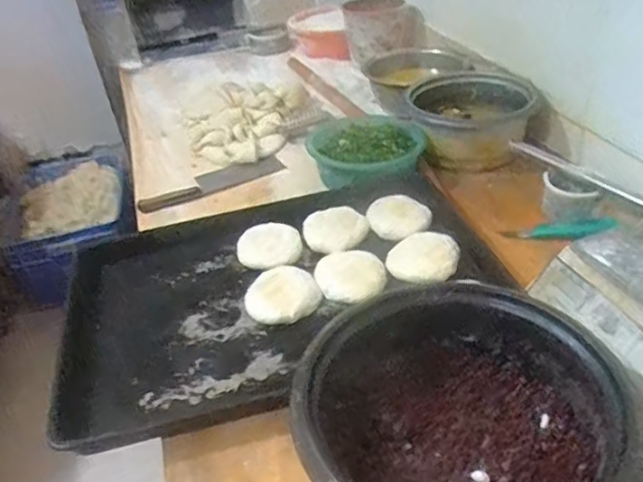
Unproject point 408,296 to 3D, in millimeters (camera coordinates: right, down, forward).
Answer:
(95, 61, 643)

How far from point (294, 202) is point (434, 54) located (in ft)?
1.992

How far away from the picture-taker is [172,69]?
1981 mm

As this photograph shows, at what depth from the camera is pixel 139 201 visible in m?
1.201

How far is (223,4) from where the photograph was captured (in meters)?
2.155

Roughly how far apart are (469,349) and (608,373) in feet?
0.515

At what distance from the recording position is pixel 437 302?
2.115 ft

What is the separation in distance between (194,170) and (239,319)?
0.640 metres

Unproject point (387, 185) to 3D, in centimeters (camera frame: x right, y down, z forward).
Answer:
(12.4, -10.4, 110.0)

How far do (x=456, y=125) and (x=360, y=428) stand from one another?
0.663 metres

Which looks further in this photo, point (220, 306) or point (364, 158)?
point (364, 158)

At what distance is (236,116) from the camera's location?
1.470m

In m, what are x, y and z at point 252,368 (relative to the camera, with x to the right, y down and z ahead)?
(-0.088, 0.163, 0.754)

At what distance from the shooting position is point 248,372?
0.750 meters

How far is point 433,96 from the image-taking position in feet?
4.060

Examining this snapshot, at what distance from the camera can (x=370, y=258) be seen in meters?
0.870

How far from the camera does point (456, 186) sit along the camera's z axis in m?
1.102

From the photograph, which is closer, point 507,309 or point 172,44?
point 507,309

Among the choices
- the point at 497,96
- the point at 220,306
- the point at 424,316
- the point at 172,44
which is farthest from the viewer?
the point at 172,44

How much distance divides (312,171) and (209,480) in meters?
0.665

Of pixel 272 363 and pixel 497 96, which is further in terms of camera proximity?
pixel 497 96

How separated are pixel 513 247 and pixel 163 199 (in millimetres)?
709

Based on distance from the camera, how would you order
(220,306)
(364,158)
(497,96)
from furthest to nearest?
(497,96) > (364,158) > (220,306)
